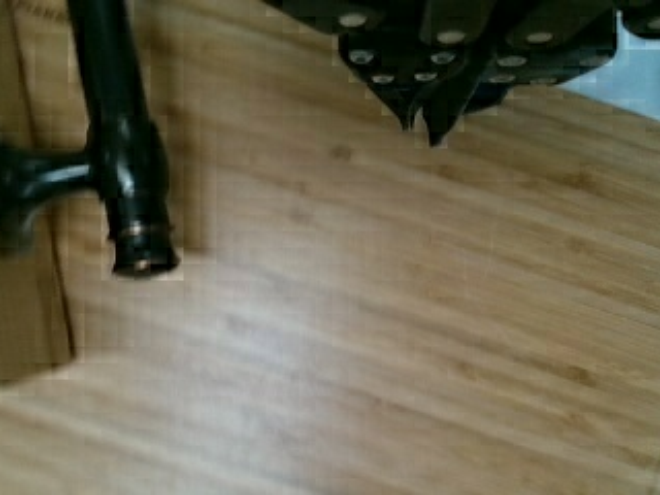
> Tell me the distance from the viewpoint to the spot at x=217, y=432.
11.5 in
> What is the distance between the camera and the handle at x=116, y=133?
8.8 in
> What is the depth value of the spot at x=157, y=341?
11.5 in
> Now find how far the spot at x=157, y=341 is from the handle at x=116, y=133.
4.3 in
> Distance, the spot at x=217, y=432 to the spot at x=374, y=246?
4.4 in
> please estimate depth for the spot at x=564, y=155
12.4 in
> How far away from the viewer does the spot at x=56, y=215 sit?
11.4 in
